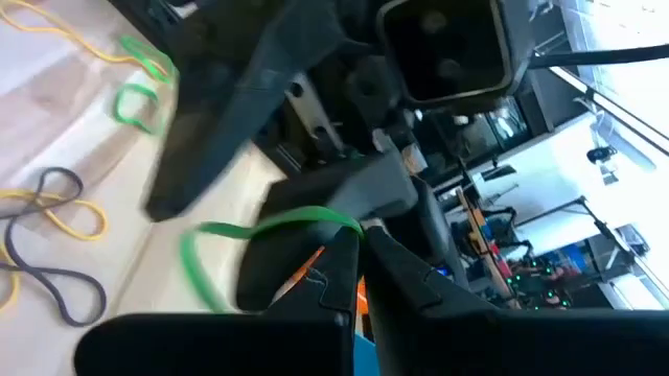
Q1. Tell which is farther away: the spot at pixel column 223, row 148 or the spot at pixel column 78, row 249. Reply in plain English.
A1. When the spot at pixel column 223, row 148 and the spot at pixel column 78, row 249 are compared by camera distance, the farther is the spot at pixel column 78, row 249.

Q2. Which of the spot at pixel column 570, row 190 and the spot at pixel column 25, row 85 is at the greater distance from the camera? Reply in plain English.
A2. Comparing the spot at pixel column 570, row 190 with the spot at pixel column 25, row 85, the object at greater depth is the spot at pixel column 570, row 190.

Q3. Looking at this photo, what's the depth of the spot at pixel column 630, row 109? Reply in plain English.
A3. The range from the camera to the spot at pixel column 630, row 109 is 354.0 centimeters.

